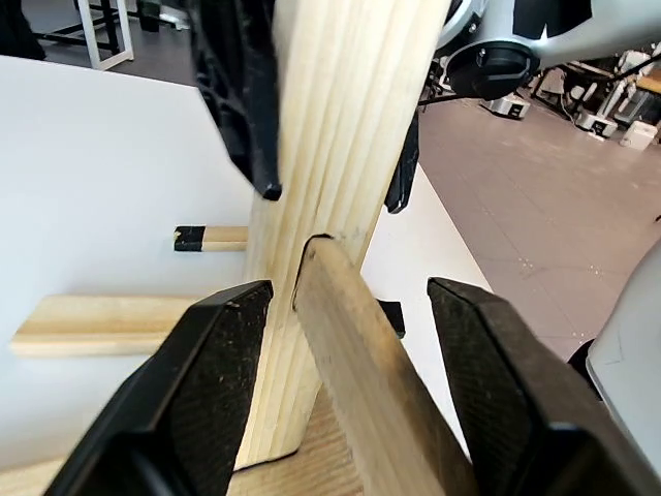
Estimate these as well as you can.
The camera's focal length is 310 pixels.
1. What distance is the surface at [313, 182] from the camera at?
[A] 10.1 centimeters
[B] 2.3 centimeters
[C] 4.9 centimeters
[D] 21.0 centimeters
[A] 10.1 centimeters
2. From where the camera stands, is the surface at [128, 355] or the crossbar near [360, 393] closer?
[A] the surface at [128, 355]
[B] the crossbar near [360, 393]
[B] the crossbar near [360, 393]
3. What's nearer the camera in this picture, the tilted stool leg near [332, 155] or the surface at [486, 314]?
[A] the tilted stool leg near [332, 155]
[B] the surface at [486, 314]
[B] the surface at [486, 314]
